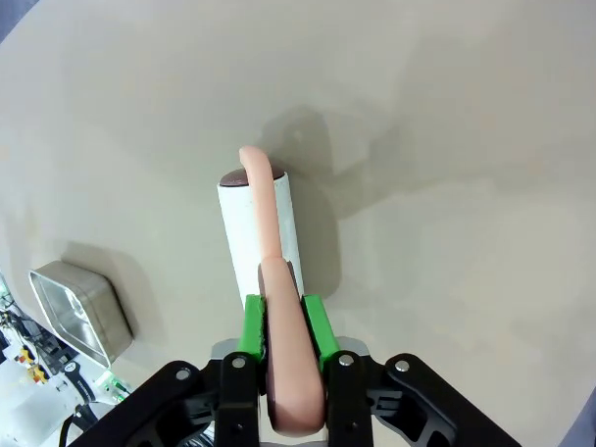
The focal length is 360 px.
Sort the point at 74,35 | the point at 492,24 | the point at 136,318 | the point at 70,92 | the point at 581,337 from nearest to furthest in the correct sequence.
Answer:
the point at 492,24 < the point at 581,337 < the point at 74,35 < the point at 70,92 < the point at 136,318

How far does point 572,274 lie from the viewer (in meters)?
0.17

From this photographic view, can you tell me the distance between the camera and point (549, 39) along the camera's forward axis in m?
0.13

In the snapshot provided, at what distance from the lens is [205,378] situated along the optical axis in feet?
0.36

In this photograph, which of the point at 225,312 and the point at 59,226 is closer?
the point at 225,312

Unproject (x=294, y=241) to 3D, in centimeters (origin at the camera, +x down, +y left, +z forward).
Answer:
(1.2, 0.2, 22.7)

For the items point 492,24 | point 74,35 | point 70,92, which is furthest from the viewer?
point 70,92

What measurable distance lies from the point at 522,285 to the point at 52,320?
0.61 metres

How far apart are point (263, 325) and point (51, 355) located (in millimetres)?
2131

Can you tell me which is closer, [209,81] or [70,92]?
[209,81]

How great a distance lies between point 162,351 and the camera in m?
0.40

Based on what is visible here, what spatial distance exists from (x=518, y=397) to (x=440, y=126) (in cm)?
20.9

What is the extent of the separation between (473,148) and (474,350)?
0.14 m

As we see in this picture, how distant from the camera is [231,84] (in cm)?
22.2

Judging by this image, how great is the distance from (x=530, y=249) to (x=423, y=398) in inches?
5.15

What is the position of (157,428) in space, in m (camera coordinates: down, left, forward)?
(0.063, 0.043, 0.090)

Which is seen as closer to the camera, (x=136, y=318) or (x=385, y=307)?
(x=385, y=307)

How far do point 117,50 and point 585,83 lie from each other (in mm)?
337

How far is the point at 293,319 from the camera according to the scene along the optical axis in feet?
0.48

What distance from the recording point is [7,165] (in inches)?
17.75

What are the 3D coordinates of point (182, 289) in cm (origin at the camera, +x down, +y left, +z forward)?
(6.4, 11.2, 32.9)

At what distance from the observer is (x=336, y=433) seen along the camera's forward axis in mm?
85

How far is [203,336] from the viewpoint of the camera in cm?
34.5
